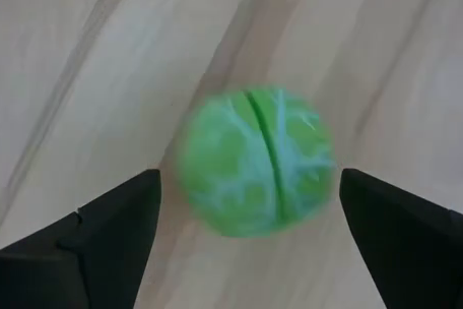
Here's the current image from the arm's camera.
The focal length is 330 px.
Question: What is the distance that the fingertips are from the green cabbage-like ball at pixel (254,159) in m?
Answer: 0.02

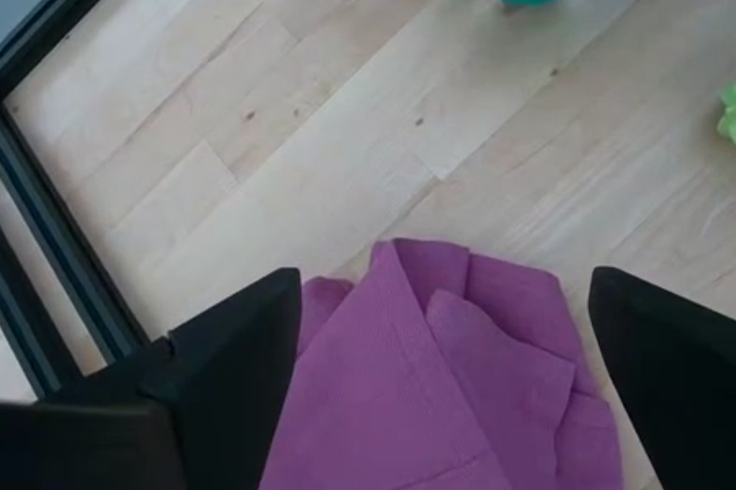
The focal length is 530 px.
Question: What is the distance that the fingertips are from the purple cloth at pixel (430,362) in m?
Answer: 0.13

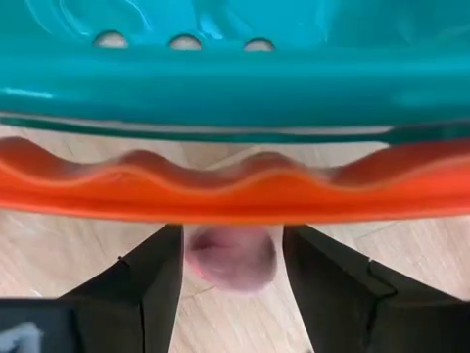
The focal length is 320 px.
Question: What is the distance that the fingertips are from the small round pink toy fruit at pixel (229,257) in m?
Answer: 0.02

